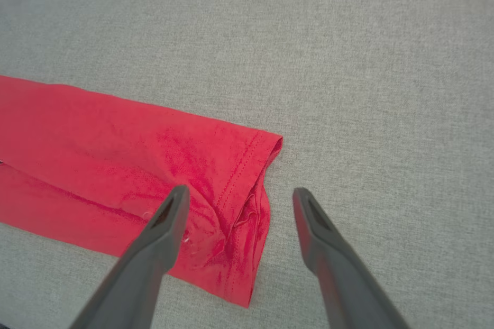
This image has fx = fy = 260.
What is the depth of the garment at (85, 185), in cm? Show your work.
Real span ≈ 13.3 cm
Opposite edges: (66, 241), (116, 97)
Span in pixels = √((116 − 66)² + (241 − 97)²) = 152 px
Depth = focal length × real span ÷ span in pixels = 260 × 13.3 ÷ 152 = 22.8 cm
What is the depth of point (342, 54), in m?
0.213
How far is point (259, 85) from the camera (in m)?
0.220
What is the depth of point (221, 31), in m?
0.245
